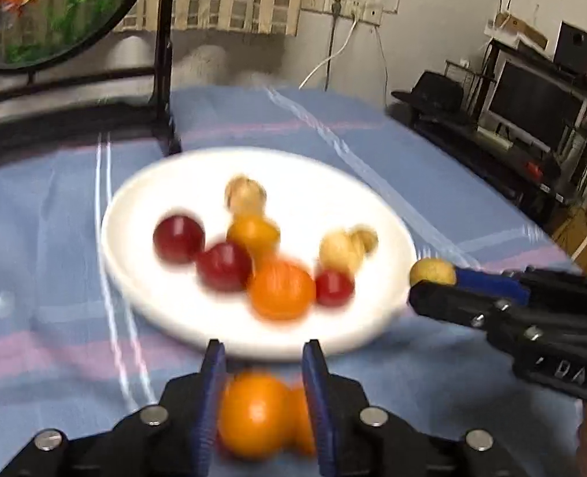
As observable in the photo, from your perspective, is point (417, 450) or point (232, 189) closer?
point (417, 450)

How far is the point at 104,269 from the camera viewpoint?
9.66 inches

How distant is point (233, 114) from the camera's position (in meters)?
0.521

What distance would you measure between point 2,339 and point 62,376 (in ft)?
0.194

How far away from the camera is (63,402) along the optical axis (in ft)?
0.509

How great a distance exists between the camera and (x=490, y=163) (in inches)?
40.67

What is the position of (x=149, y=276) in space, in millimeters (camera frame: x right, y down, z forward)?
(-103, 27, 239)

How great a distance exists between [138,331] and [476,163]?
117.0 cm

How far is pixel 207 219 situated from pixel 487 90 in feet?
5.152

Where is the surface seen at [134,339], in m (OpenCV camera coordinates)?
(-0.102, 0.065, 0.206)

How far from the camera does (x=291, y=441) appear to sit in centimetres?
15.8

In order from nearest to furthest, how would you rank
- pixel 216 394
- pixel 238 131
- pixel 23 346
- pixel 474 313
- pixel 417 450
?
pixel 417 450 → pixel 216 394 → pixel 474 313 → pixel 23 346 → pixel 238 131

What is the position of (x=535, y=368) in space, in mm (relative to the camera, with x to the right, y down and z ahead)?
(91, 45, 102)

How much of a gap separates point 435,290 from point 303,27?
3.802 ft

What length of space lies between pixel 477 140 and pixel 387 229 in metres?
0.941

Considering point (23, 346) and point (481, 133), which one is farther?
point (481, 133)

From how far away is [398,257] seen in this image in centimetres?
29.3

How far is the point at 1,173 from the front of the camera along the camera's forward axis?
323 mm

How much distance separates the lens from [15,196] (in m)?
0.290

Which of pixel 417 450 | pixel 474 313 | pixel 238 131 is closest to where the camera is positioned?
pixel 417 450

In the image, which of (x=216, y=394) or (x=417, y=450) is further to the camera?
(x=216, y=394)

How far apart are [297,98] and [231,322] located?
50.8 cm

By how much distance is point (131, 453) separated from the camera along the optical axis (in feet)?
0.186
